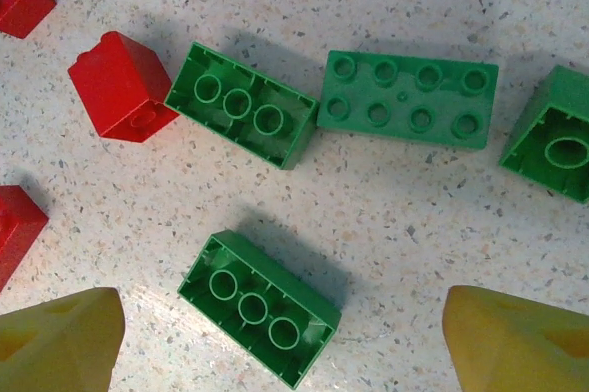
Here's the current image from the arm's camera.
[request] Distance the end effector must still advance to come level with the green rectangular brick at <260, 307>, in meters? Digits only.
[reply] 0.055
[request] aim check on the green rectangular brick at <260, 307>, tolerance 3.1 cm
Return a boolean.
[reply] False
